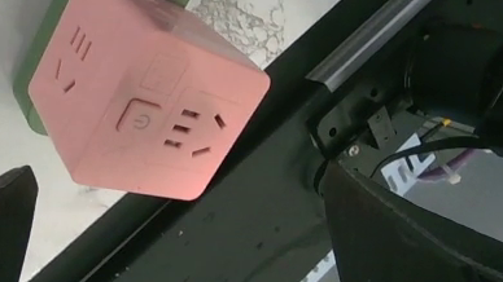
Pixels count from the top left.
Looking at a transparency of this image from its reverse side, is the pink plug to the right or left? right
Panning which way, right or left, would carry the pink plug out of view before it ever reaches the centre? right
